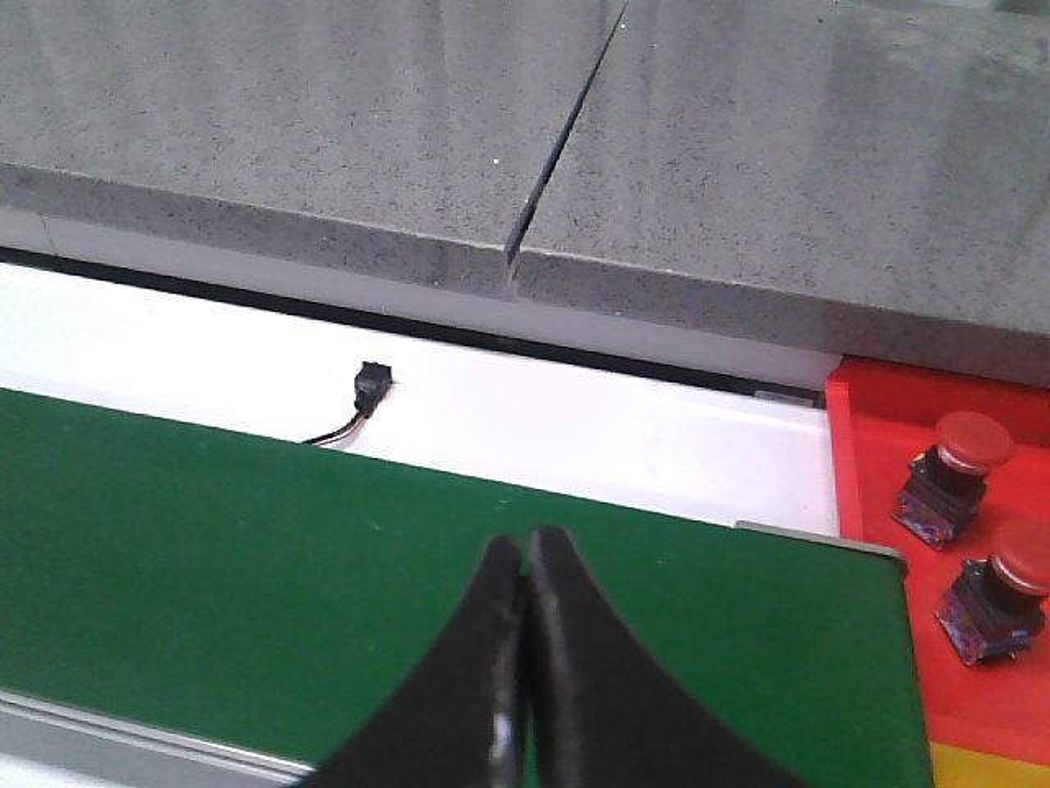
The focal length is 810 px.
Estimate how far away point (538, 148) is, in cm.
60.6
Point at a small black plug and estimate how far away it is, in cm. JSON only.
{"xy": [373, 381], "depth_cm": 53.2}
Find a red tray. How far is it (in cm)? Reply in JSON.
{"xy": [883, 406], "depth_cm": 53.0}
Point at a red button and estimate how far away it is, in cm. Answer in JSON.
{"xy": [975, 439], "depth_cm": 42.6}
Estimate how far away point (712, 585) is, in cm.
35.8
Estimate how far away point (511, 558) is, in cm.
10.2
